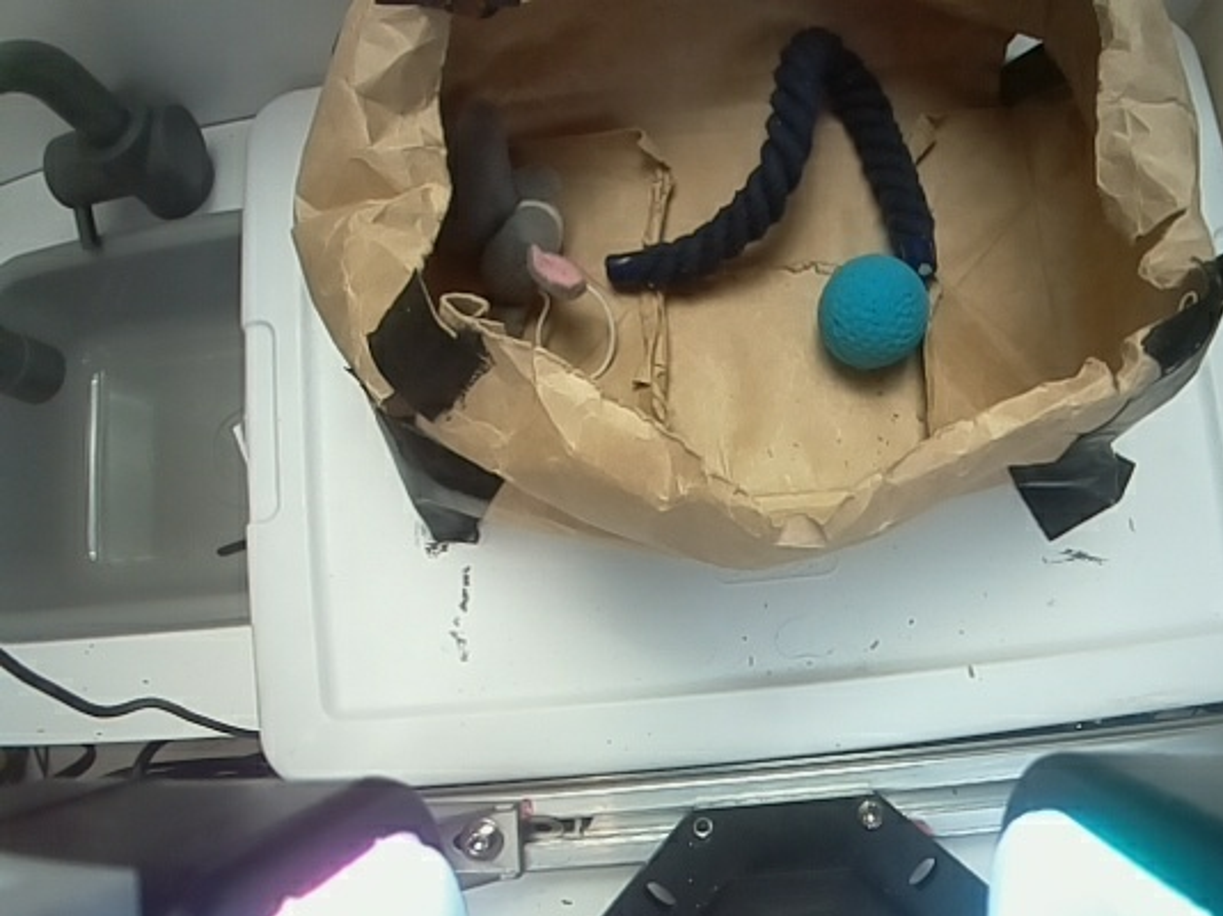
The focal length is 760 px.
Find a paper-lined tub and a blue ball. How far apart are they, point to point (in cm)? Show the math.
Paper-lined tub: pixel (690, 491), depth: about 16.1 cm
Blue ball: pixel (876, 312), depth: about 26.0 cm
Gap in the image plane: about 9.5 cm
Depth gap = 26.0 - 16.1 = 9.9 cm
Total distance = sqrt(gap in the image plane^2 + depth gap^2) = sqrt(9.5^2 + 9.9^2) = 13.7 cm
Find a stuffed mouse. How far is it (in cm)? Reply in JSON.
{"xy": [509, 218], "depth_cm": 26.8}
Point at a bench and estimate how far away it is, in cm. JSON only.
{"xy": [802, 630], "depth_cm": 28.6}
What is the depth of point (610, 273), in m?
0.288
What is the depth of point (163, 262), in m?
0.333
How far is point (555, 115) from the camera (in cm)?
30.0
